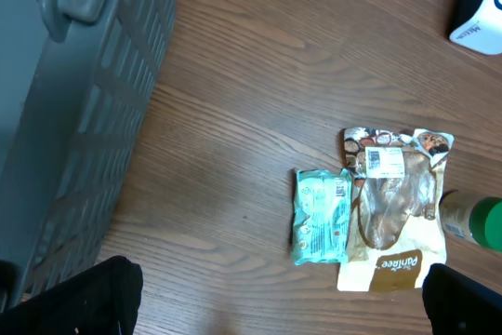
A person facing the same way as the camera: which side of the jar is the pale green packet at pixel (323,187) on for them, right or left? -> left
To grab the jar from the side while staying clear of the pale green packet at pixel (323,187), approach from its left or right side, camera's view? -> right
